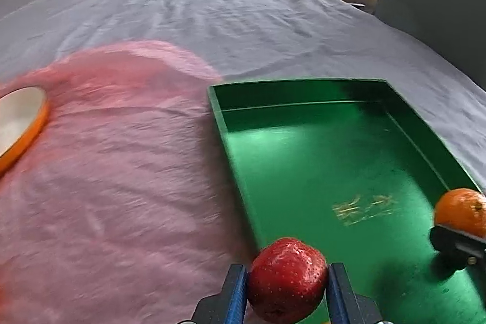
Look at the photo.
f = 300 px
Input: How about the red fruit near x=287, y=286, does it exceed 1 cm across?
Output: Yep
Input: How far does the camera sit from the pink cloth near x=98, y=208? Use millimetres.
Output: Approx. 191 mm
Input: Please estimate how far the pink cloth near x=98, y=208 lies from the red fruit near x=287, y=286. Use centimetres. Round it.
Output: Approx. 16 cm
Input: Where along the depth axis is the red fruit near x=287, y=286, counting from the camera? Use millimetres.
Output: Approx. 106 mm
